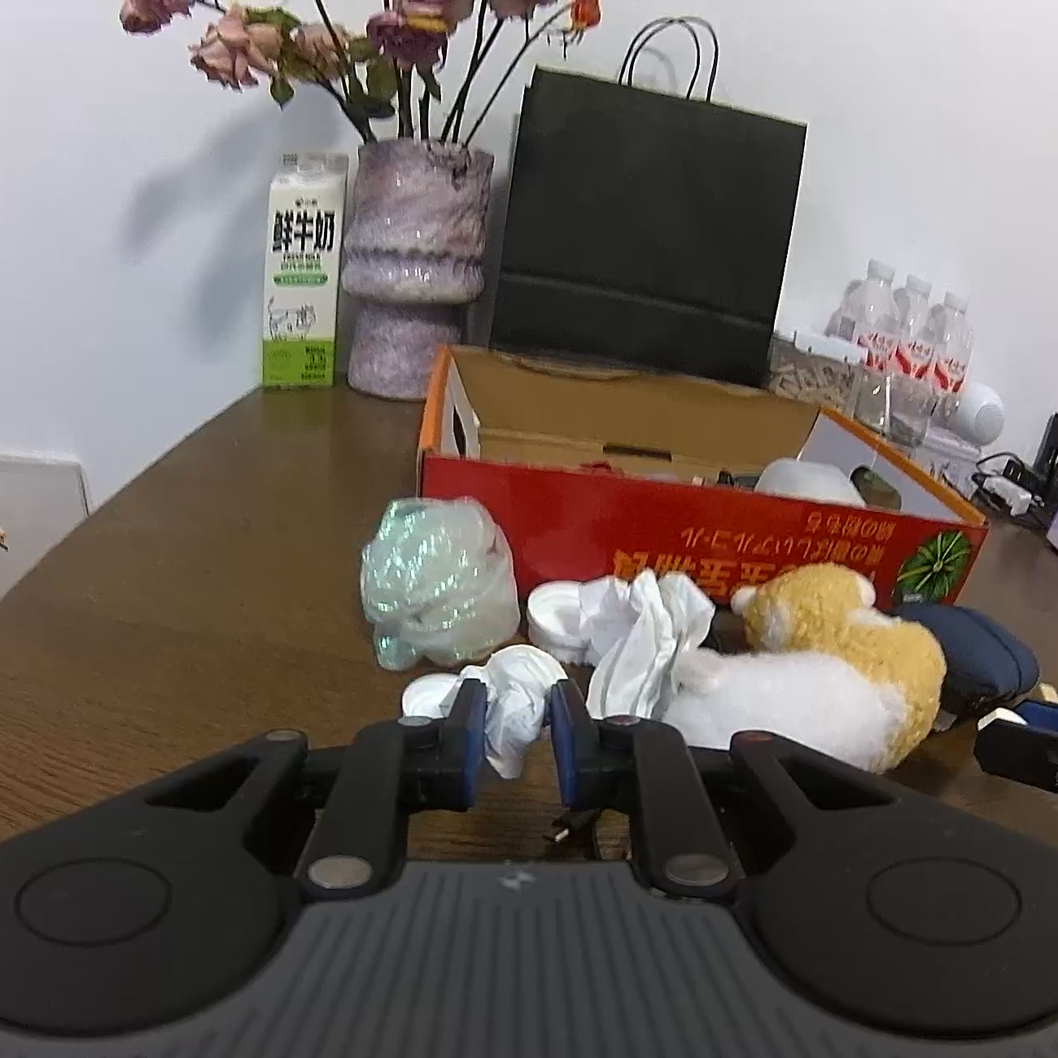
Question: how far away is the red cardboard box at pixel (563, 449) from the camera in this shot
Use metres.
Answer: Depth: 0.482 metres.

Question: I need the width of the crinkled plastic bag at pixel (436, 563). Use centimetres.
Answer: Somewhere near 5.8 centimetres.

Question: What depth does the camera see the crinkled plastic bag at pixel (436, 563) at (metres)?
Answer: About 0.218 metres.

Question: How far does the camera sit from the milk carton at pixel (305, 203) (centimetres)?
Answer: I'd estimate 47.7 centimetres.

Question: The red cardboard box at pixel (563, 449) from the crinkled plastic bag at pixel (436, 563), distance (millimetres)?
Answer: Estimated: 284 millimetres.

